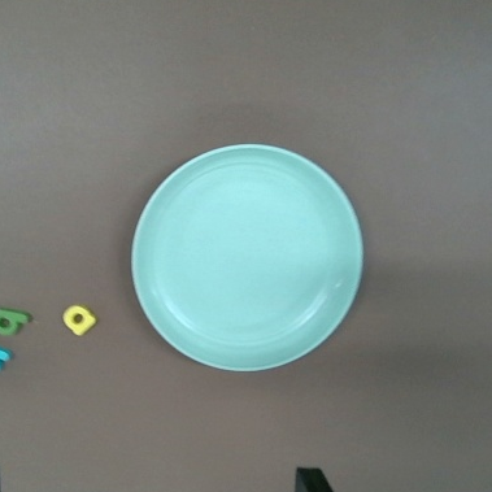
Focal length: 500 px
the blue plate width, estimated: 0.197 m
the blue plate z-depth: 0.450 m
